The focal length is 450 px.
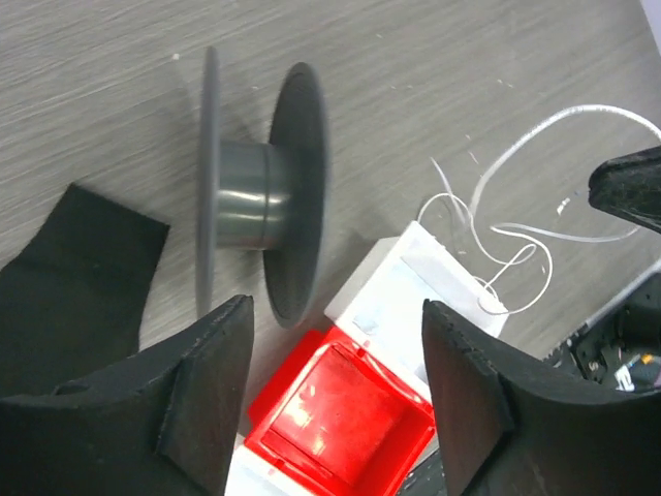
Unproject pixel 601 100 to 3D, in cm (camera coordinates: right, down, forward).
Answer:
(37.1, -20.1, 59.6)

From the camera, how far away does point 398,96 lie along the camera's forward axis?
0.494m

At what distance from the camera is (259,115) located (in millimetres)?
444

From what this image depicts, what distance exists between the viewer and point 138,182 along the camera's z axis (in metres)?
0.407

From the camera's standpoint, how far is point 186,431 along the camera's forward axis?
8.2 cm

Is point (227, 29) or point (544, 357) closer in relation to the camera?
point (227, 29)

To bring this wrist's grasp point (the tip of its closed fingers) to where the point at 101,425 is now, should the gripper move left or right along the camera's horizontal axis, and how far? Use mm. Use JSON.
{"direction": "left", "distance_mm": 30}

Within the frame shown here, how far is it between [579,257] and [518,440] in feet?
1.954

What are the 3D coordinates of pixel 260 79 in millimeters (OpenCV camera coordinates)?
(-69, -167, 445)

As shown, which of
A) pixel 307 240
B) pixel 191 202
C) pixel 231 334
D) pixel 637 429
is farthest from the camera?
pixel 191 202

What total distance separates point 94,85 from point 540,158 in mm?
503

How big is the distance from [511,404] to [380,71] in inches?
18.65

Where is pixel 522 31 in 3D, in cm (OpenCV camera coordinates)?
(24.2, -27.3, 55.3)

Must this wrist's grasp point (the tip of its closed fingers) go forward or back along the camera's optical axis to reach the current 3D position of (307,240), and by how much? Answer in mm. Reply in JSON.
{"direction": "forward", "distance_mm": 133}

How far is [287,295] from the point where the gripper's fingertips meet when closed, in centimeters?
18.8

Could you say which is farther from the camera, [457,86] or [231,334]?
[457,86]

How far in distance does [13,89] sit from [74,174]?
0.082 metres

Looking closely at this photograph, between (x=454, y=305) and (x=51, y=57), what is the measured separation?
0.454 m

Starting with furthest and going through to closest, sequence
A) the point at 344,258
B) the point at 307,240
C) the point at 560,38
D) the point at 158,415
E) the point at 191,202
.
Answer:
the point at 560,38 → the point at 344,258 → the point at 191,202 → the point at 307,240 → the point at 158,415

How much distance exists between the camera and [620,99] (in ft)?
1.994

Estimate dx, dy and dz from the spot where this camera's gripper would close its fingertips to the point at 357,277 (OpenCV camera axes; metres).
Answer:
(0.026, 0.011, 0.305)

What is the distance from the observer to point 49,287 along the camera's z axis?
14.65 inches

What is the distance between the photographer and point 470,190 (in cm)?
52.4

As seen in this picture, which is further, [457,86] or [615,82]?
[615,82]

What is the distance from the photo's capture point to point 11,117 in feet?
1.235

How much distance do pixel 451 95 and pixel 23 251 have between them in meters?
0.458

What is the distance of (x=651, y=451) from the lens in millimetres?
41
